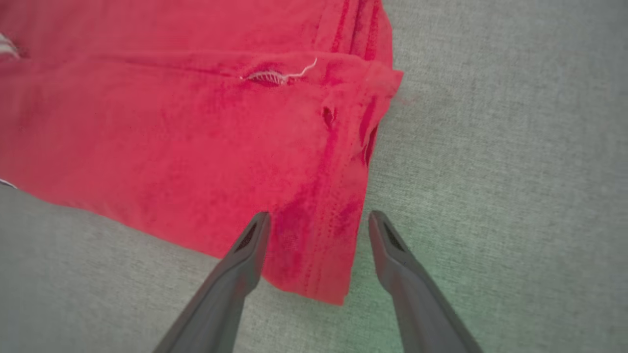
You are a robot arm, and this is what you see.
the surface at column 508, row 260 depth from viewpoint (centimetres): 11.3
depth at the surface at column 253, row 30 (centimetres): 14.0
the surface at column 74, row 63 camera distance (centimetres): 15.4
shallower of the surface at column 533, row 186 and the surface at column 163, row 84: surface at column 533, row 186
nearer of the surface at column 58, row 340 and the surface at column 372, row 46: surface at column 372, row 46
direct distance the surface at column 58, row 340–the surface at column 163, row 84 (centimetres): 18.2
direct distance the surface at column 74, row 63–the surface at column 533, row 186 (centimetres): 28.3
